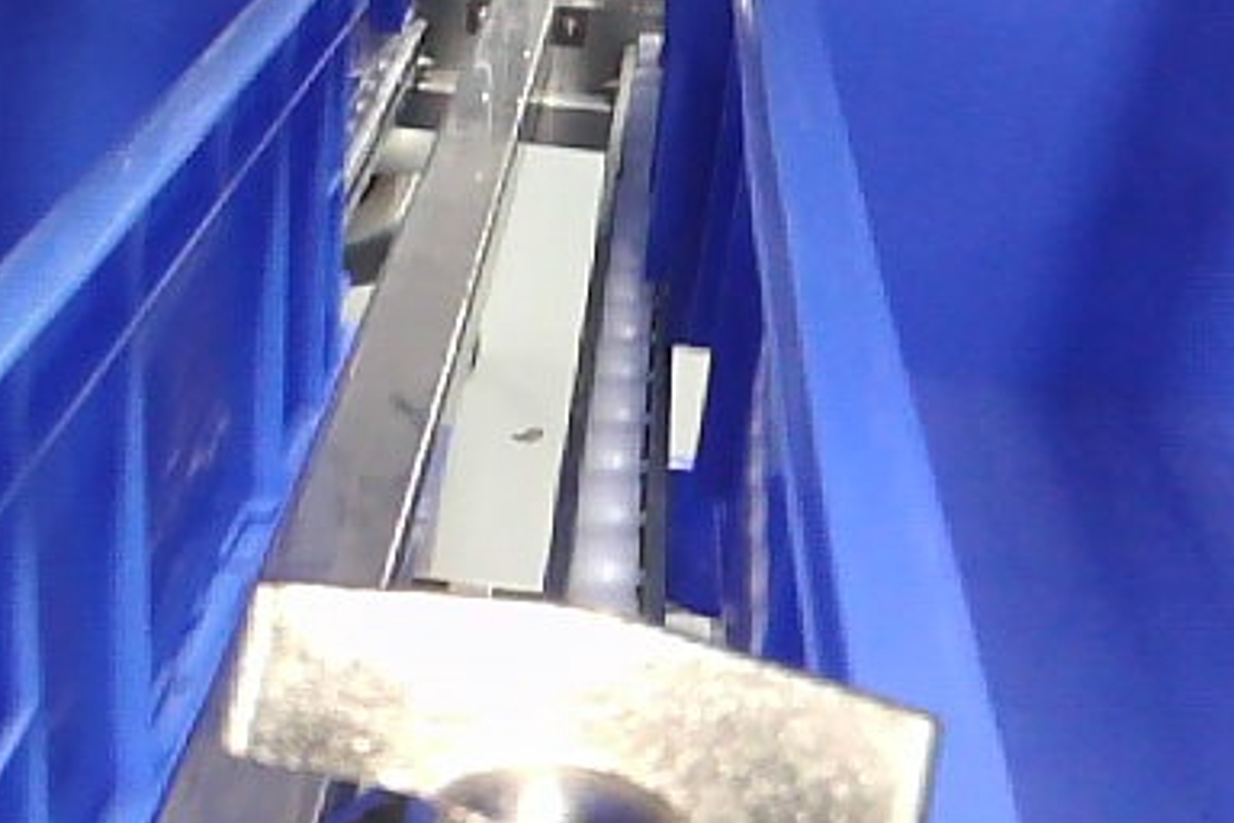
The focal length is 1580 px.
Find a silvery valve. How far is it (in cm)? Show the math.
Location: (583, 753)
Edges: (225, 730), (926, 796)
Size in pixels = √((926 - 225)² + (796 - 730)²) = 704 px
Physical size ≈ 4.6 cm
Depth = focal length · physical size / size in pixels = 1580 · 4.6 / 704 = 10.3 cm
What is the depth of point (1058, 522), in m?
0.56
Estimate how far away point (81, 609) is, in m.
0.33
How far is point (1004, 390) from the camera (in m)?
0.62
